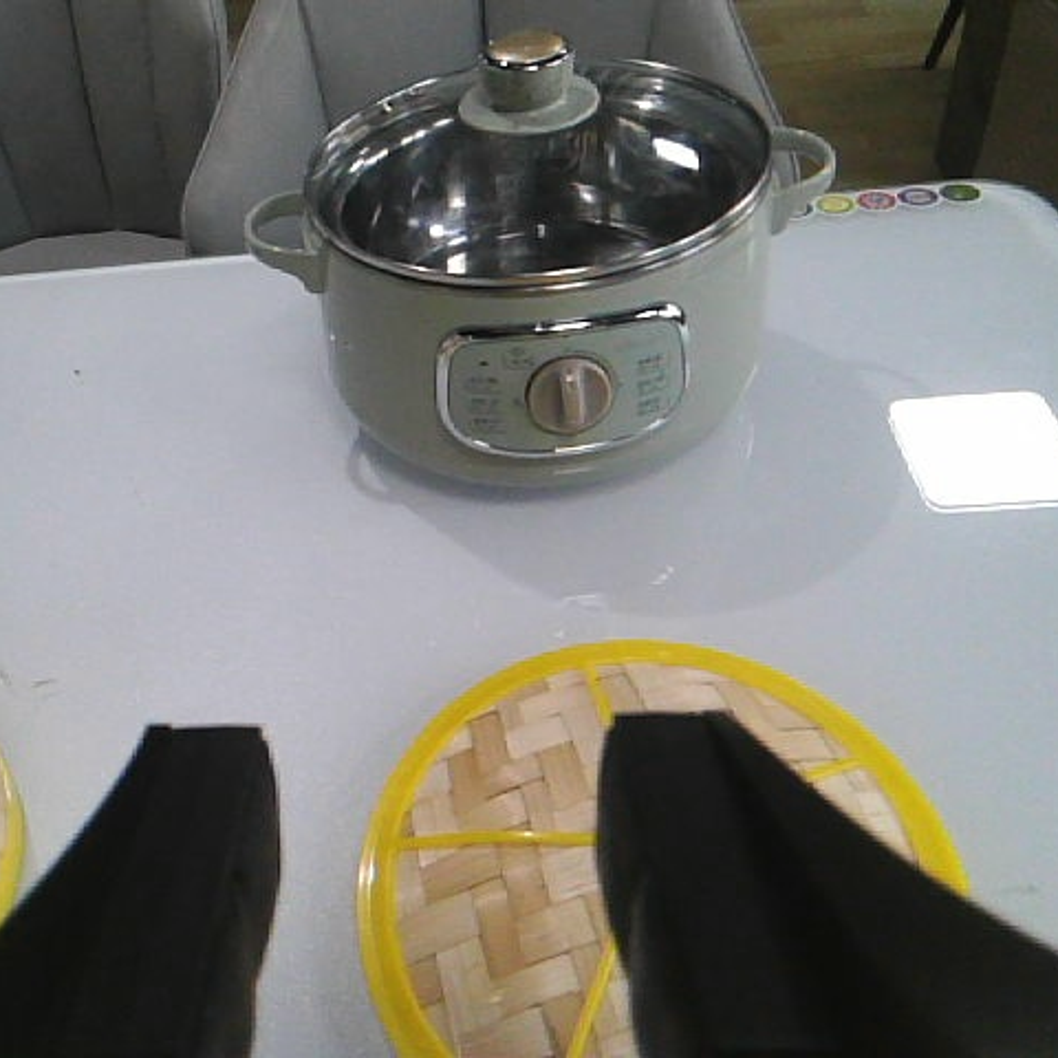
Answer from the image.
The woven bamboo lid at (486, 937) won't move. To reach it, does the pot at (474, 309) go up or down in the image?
down
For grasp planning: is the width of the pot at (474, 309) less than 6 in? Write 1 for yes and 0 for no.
0
